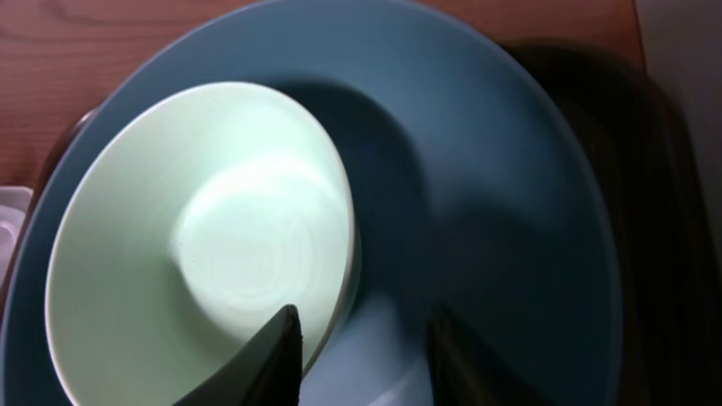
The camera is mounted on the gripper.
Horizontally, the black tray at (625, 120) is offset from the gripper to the right.
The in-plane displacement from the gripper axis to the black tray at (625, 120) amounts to 0.102 m to the right and 0.042 m up.
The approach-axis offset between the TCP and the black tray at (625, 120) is 0.067 m.
